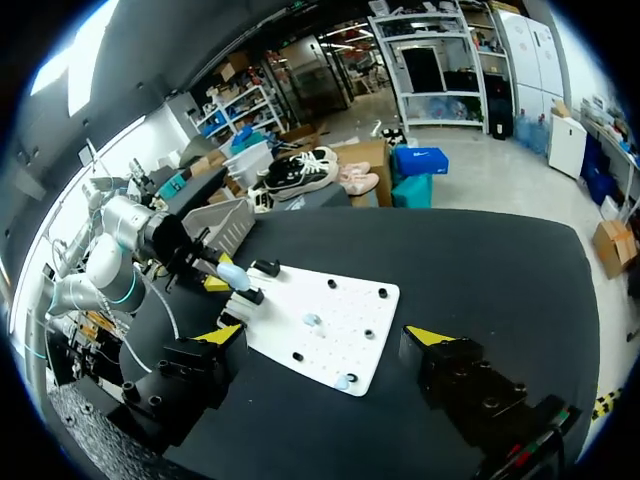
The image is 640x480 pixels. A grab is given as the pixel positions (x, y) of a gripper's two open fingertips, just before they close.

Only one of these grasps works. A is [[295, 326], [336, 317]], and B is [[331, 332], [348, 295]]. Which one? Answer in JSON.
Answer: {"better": "A", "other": "misses"}

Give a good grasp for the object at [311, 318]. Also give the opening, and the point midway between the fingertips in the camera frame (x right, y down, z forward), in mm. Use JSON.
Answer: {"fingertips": [[303, 325], [327, 322]], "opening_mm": 35, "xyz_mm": [-12, 102, 279]}

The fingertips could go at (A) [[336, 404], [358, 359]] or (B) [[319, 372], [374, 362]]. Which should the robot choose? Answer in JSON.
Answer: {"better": "A", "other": "misses"}

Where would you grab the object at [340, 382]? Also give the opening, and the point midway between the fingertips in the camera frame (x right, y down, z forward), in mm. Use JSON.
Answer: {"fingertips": [[337, 372], [360, 391]], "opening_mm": 37, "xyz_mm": [28, 154, 213]}

